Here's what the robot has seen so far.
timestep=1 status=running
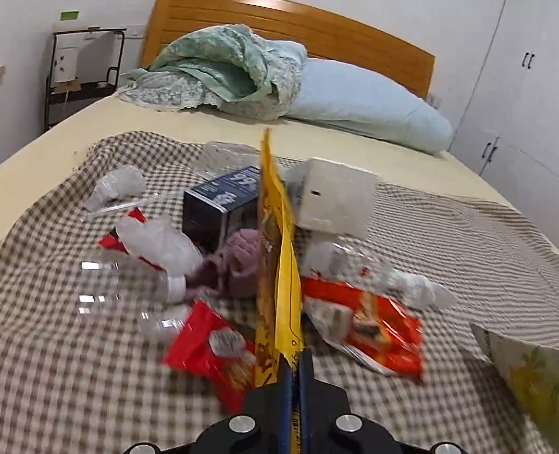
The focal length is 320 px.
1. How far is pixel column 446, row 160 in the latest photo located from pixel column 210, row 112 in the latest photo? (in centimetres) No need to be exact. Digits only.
116
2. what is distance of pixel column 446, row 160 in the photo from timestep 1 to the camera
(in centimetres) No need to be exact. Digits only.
147
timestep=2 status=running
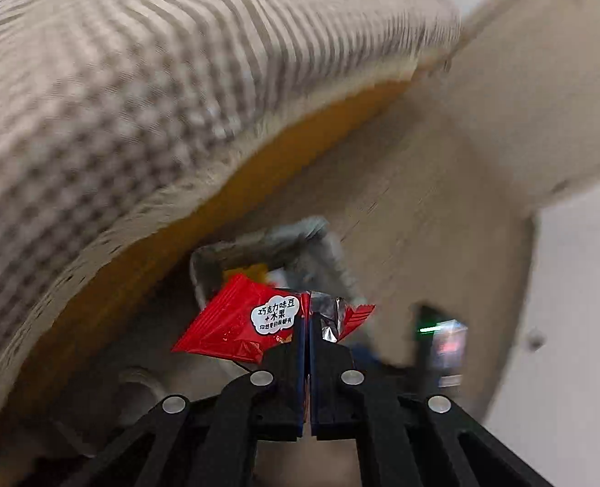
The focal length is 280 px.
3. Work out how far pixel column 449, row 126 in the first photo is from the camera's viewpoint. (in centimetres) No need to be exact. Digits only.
137
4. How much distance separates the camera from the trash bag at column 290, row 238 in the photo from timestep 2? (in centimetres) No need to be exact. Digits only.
45
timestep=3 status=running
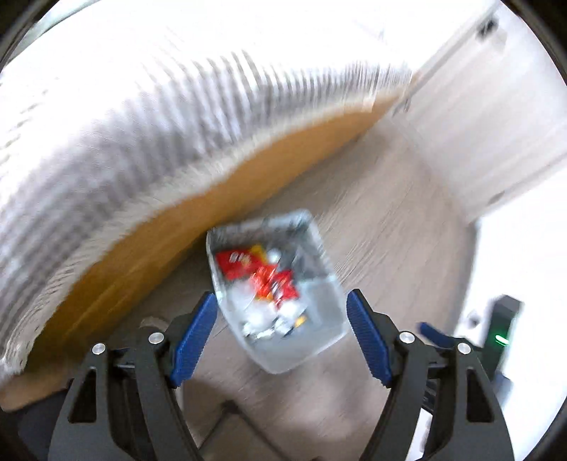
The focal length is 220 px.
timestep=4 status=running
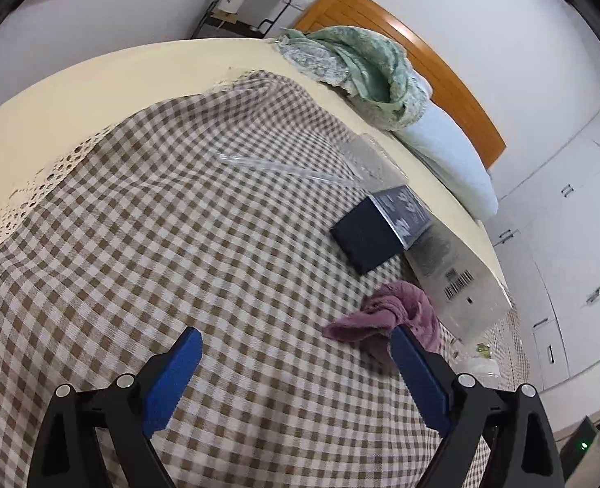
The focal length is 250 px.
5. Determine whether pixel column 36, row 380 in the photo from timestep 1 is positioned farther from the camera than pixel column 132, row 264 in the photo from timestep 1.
no
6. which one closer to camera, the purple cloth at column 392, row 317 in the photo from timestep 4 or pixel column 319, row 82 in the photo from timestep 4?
purple cloth at column 392, row 317 in the photo from timestep 4
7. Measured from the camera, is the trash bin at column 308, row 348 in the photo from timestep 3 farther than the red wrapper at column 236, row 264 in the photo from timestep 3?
no
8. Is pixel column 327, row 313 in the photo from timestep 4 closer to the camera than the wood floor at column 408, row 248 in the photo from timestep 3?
yes
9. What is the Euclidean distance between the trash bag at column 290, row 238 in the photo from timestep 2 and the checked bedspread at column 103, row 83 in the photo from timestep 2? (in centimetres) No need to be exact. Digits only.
38
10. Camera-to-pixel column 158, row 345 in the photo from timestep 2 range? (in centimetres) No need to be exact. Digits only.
46
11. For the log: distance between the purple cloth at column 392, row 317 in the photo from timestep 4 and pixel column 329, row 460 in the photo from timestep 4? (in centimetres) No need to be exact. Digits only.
12
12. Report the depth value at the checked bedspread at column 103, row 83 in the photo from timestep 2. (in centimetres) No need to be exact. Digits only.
8
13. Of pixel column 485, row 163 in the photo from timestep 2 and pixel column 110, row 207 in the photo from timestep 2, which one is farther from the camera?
pixel column 485, row 163 in the photo from timestep 2
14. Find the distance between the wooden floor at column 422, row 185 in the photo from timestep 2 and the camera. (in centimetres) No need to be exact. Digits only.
87
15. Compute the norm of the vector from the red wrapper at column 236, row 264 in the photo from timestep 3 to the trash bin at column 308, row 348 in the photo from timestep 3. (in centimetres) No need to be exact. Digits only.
25
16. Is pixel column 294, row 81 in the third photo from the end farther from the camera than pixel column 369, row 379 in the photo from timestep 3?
no
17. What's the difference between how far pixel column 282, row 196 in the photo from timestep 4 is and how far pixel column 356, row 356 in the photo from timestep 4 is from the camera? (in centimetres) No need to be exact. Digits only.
6
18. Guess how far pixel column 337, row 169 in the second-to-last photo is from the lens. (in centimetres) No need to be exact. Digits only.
83
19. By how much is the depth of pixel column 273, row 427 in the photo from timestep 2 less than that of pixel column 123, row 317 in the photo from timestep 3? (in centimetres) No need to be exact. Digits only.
36
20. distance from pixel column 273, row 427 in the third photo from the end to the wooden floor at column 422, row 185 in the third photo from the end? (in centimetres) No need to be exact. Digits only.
94
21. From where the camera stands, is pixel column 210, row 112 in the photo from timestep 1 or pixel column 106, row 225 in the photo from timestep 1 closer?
pixel column 106, row 225 in the photo from timestep 1
